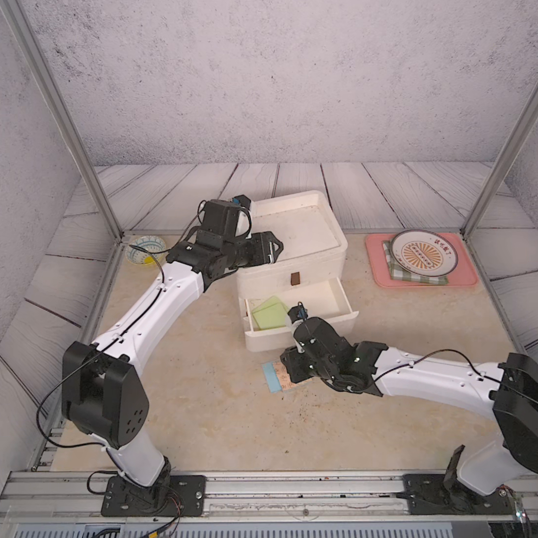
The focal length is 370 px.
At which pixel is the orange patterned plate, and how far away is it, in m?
(426, 253), 1.160 m
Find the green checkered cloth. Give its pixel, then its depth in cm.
(396, 272), 110.4 cm
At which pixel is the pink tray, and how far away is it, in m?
(464, 274), 1.112 m
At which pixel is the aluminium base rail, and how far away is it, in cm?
(358, 505), 73.7 cm
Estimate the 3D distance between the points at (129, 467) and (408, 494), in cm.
54.2
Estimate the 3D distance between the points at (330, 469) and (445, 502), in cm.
22.5
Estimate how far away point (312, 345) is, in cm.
63.5
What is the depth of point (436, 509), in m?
0.726
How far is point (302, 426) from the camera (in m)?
0.840
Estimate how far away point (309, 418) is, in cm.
85.2
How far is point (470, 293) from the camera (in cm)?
107.7
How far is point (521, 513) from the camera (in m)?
0.719
